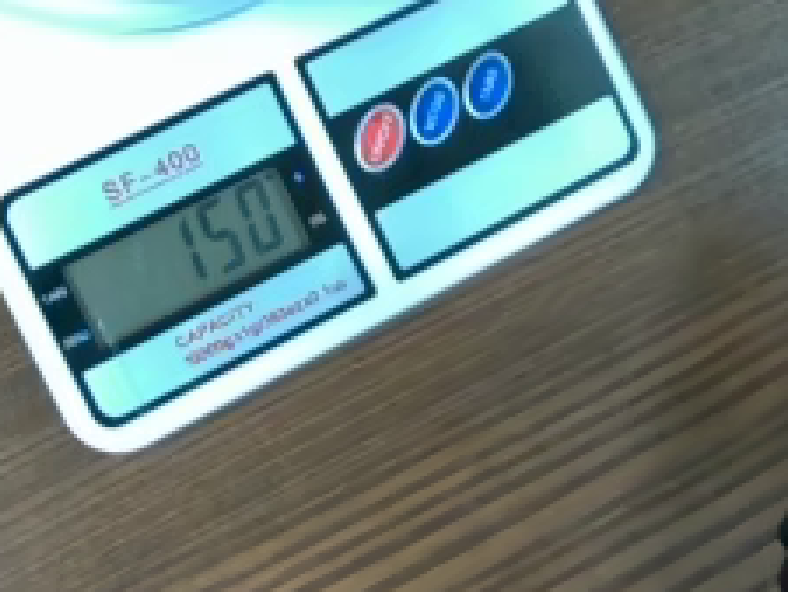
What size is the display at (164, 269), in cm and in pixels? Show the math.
Physical span ≈ 5.2 cm
Opposite edges: (85, 310), (293, 203)
Apparent span = √((293 − 85)² + (310 − 203)²) = 234 px
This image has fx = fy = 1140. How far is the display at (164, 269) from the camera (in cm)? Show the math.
Depth = focal length × physical span / apparent span = 1140 × 5.2 / 234 = 25.3 cm
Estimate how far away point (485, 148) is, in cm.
26.6
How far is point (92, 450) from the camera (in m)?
0.263
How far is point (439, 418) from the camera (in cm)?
27.4
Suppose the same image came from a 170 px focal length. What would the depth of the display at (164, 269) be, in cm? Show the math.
Depth = focal length × physical span / apparent span = 170 × 5.2 / 234 = 3.8 cm
